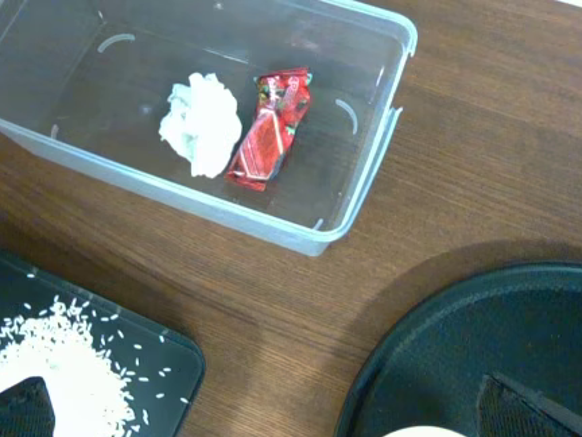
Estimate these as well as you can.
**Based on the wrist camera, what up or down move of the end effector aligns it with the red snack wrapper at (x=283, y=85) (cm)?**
Up: 2.7 centimetres

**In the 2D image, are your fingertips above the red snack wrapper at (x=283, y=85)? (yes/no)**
No

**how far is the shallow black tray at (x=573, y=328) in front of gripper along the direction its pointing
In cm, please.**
Around 21.5 centimetres

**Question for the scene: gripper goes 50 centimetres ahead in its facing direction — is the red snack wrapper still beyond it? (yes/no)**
No

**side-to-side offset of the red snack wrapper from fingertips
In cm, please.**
Right: 1.5 centimetres

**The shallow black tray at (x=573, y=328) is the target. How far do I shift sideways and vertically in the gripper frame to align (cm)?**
Right: 24.8 centimetres, then down: 14.4 centimetres

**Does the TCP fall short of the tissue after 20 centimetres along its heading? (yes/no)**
Yes

